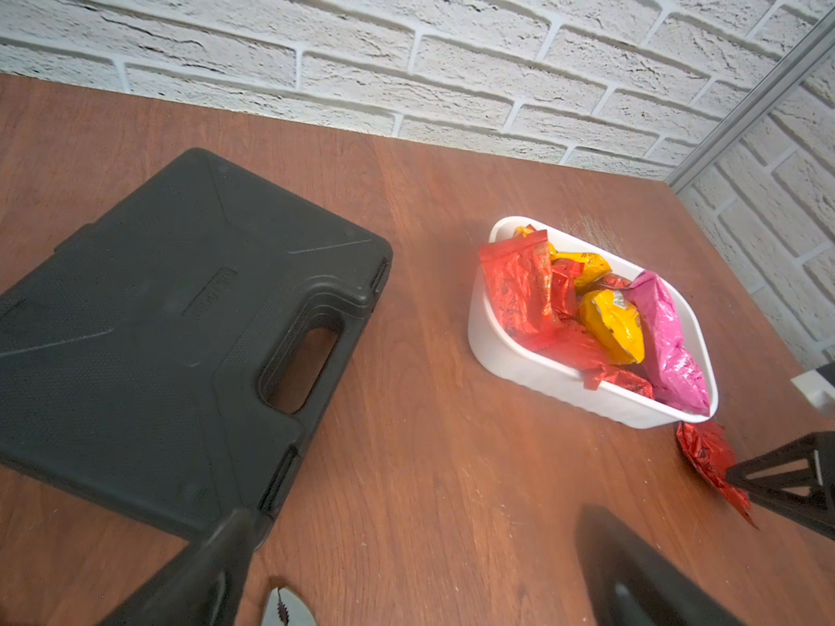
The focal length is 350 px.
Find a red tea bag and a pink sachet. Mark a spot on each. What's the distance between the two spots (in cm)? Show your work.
Red tea bag: at (513, 259), depth ≈ 28.6 cm
Pink sachet: at (673, 370), depth ≈ 29.4 cm
Difference in the image plane ≈ 16.1 cm
Depth difference = 29.4 − 28.6 = 0.8 cm
Straight-line distance = √(difference in the image plane² + depth difference²) = √(16.1² + 0.8²) = 16.1 cm
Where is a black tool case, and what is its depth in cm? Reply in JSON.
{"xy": [106, 381], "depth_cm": 18.9}
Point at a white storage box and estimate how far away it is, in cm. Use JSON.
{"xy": [510, 361], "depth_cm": 30.6}
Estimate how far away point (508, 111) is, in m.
0.524
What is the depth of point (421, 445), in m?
0.291
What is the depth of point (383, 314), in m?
0.342
